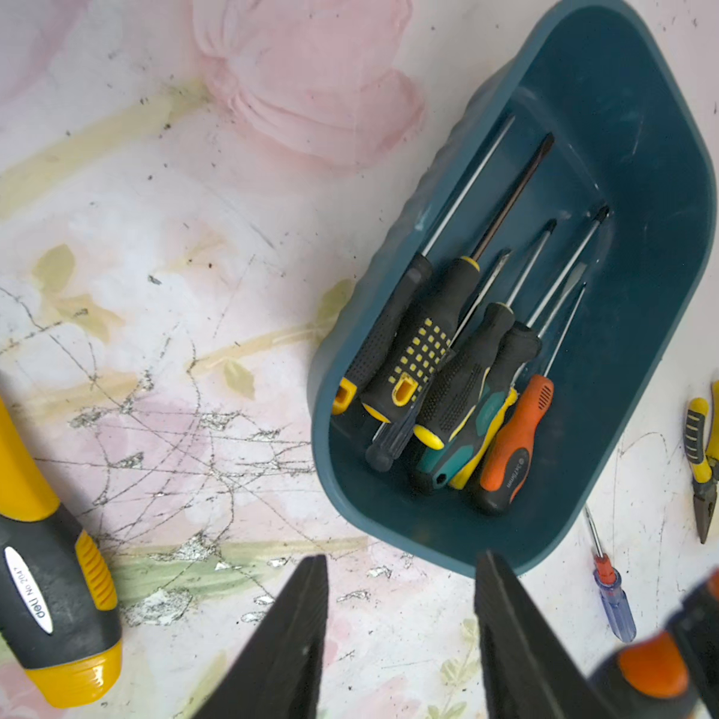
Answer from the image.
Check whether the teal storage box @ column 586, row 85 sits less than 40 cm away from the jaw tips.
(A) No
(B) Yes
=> B
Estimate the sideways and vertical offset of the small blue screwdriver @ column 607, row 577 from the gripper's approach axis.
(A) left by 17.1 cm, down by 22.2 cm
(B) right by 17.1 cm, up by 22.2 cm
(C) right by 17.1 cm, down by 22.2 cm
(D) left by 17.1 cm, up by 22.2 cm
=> C
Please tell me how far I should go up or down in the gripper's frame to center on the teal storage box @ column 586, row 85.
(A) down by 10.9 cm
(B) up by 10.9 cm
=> B
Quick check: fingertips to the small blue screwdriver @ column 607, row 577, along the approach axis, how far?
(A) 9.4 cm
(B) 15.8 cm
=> B
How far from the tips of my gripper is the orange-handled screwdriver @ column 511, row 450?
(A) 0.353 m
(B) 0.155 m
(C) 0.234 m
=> B
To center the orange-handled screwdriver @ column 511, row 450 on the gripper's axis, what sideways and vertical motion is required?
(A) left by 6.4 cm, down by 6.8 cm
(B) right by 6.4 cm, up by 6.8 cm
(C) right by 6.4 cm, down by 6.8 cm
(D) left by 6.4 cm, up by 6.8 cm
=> C
